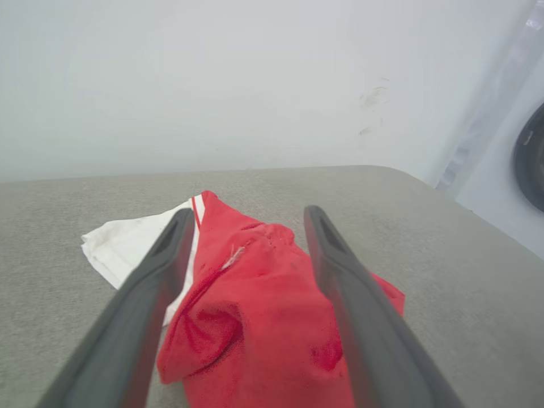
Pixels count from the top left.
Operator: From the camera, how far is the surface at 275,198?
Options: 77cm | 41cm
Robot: 41cm
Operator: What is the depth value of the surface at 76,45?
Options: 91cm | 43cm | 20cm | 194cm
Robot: 43cm
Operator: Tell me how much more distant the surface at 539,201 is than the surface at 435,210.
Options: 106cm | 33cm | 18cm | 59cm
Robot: 59cm
